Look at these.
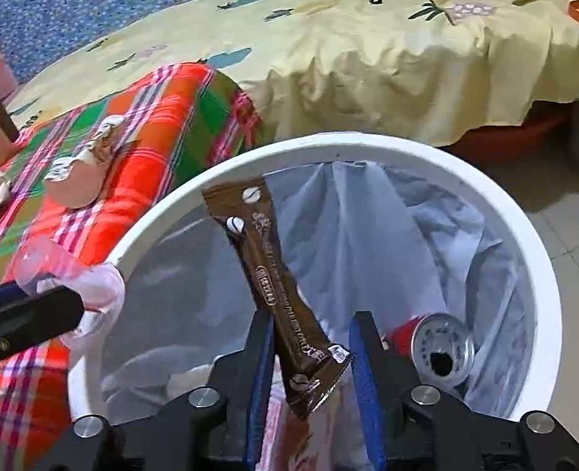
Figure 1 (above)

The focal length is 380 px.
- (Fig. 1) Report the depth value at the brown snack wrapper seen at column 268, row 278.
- 0.125 metres
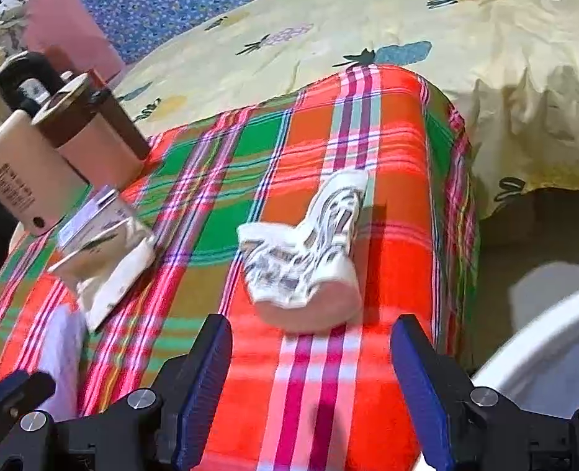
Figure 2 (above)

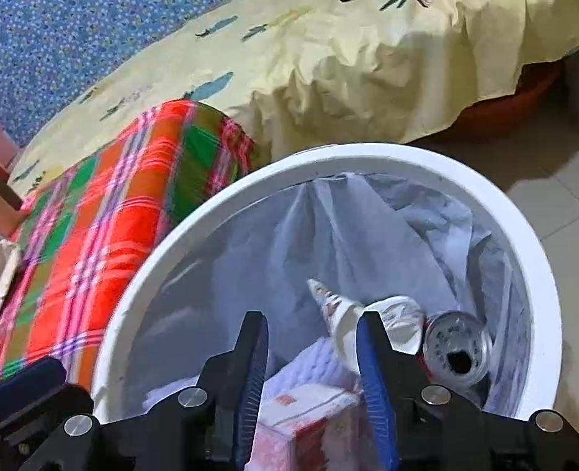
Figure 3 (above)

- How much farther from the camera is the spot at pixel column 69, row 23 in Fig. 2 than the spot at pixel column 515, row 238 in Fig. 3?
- 1.110 metres
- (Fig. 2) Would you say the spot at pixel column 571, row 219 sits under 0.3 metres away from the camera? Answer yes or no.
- No
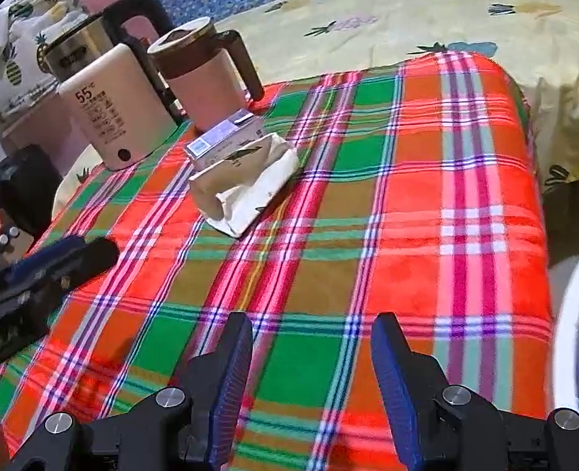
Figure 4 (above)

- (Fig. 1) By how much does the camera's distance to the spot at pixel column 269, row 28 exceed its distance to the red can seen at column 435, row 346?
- 0.525 metres
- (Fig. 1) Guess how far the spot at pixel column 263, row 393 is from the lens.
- 0.086 metres
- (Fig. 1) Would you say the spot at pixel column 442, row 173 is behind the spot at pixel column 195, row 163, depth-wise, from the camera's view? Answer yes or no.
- No
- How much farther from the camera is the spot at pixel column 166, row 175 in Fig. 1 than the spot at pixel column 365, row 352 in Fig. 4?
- 0.118 metres
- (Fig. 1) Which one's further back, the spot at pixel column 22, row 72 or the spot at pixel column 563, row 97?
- The spot at pixel column 22, row 72
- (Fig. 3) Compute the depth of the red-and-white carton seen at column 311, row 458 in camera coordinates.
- 0.150 metres
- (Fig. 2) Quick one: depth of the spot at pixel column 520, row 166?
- 0.452 metres
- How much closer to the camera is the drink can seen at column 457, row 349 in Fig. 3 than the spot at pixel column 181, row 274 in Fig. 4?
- 0.100 metres
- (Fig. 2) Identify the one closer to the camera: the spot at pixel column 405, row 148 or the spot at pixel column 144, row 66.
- The spot at pixel column 405, row 148
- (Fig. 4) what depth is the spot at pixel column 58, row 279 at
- 0.162 metres
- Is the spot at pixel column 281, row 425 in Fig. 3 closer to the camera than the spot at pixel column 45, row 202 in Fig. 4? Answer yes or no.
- Yes
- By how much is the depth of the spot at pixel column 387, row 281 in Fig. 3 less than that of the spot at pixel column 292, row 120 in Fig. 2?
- 0.081 metres
